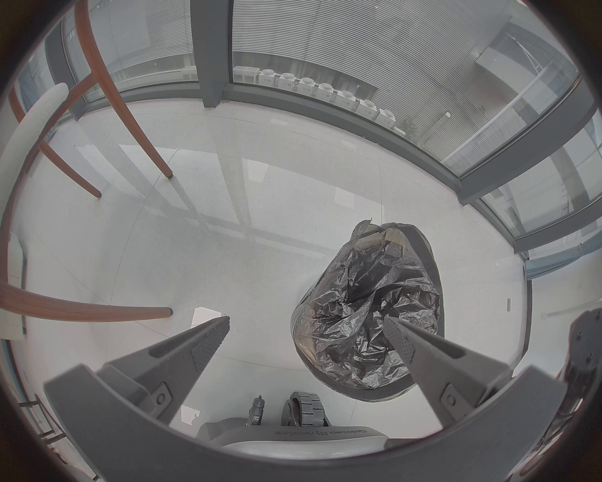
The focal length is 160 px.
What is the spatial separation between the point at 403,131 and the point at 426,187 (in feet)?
0.977

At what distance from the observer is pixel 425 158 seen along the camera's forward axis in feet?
2.205

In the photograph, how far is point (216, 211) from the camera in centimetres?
42.4

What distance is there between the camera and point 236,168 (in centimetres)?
47.4

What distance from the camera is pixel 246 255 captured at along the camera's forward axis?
1.346 feet

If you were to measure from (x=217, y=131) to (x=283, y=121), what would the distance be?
0.266 metres

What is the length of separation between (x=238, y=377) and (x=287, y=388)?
0.129m

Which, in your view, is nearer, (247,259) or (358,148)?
(247,259)

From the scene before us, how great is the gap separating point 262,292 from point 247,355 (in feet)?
0.539

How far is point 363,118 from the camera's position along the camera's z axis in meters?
0.616

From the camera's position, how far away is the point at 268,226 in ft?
1.462

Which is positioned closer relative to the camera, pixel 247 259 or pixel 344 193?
pixel 247 259

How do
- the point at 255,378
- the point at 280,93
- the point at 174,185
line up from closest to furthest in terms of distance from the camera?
the point at 255,378 < the point at 174,185 < the point at 280,93

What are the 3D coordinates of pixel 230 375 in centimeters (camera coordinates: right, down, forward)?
(-17.8, 33.3, 31.5)

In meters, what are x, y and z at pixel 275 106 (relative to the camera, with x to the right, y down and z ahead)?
(-0.118, -0.593, 0.585)

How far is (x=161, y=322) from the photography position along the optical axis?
31.0 centimetres

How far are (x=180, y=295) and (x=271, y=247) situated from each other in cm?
27.1

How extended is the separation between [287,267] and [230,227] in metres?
0.187

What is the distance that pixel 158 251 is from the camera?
0.358 m

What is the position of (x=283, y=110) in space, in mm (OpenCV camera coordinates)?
(-82, -577, 598)

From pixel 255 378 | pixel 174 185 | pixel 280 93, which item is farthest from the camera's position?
pixel 280 93

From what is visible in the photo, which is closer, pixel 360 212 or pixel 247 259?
pixel 247 259

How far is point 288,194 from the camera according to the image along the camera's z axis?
1.599 ft
